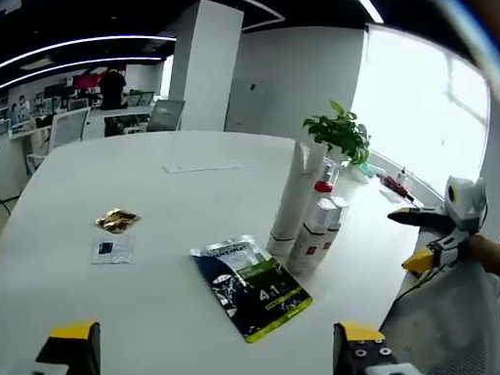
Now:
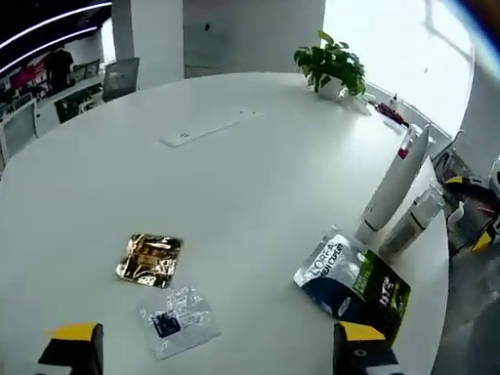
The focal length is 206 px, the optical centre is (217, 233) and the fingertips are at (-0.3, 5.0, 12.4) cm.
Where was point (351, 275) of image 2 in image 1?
[241, 265]
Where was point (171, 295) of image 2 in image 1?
[118, 238]
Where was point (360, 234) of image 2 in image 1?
[269, 245]
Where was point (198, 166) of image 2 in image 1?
[176, 186]
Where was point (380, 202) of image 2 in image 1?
[279, 214]
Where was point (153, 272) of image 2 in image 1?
[115, 225]
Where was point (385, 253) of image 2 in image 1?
[287, 263]
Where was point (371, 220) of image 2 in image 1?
[273, 230]
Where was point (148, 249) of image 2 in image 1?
[118, 214]
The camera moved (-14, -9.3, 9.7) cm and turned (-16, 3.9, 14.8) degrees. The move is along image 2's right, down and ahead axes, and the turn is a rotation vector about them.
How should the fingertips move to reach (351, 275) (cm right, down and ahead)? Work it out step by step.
Same point in image 1: (241, 265)
Lens distortion: too large to triangulate
Depth by eye ≈ 19.8 cm
Right of the camera ≈ 15.4 cm
Down from the camera ≈ 4.9 cm
From the fingertips = (right, down, depth) − fingertips = (15.4, 4.9, 19.8) − (-0.3, 5.0, 12.4) = (15.7, -0.1, 7.4) cm
Would the fingertips close on that exact spot? no
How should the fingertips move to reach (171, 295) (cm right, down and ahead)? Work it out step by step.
Same point in image 1: (118, 238)
Lens distortion: small
Corrected for the turn = (118, 238) rotated by (16, -3.9, -14.8) degrees = (96, 208)
Disparity in y = 208 − 295 = -87 px
Pixels from centre = 208 − 233 = -25 px
Depth = (focal length × move down − pixels from centre × move ahead) ÷ disparity = (206 × (-9.3) − (-25) × 9.7) ÷ (-87) = (-1915.8 − (-242.5)) ÷ (-87) = -1673.3 ÷ (-87) = 19.2 cm
Right of the camera ≈ -4.5 cm
Down from the camera ≈ 6.1 cm
From the fingertips = (right, down, depth) − fingertips = (-4.5, 6.1, 19.2) − (-0.3, 5.0, 12.4) = (-4.2, 1.1, 6.8) cm
Would the fingertips close on that exact spot? no
